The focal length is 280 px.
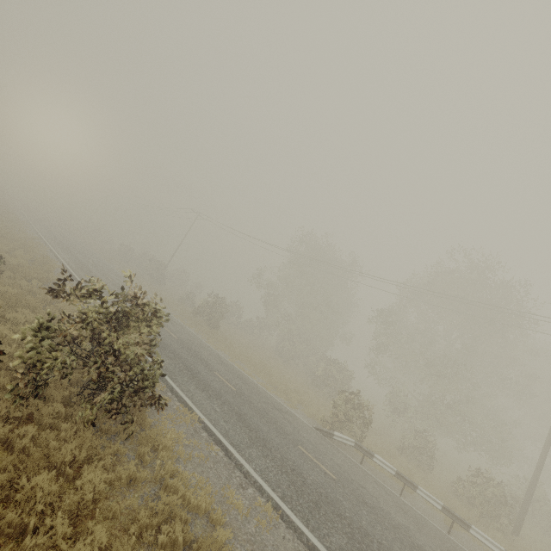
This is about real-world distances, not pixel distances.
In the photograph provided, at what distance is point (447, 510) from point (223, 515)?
10.4m

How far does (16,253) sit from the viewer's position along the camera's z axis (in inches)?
675

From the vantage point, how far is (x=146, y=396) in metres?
7.26

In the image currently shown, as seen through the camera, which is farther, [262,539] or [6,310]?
[6,310]

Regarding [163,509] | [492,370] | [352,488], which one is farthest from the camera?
[492,370]

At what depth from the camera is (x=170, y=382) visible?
444 inches

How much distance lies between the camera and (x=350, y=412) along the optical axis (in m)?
15.1

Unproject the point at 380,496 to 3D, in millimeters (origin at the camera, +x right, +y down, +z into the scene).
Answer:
(4133, 8654, 10797)

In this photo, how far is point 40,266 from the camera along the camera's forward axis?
17188mm

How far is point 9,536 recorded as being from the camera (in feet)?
13.8

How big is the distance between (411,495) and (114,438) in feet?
45.5

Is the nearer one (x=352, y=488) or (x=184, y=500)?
(x=184, y=500)

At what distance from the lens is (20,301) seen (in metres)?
11.4

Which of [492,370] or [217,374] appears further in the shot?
[492,370]

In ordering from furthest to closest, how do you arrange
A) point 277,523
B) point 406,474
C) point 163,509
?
point 406,474
point 277,523
point 163,509

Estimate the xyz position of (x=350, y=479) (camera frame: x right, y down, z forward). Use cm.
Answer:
(297, 802, 1085)

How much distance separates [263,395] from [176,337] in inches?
265

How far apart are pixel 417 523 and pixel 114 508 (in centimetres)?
1090

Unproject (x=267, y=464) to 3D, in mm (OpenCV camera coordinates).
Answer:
(-266, 6136, 8945)

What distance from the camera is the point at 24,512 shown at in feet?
14.6

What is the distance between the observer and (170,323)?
67.9ft
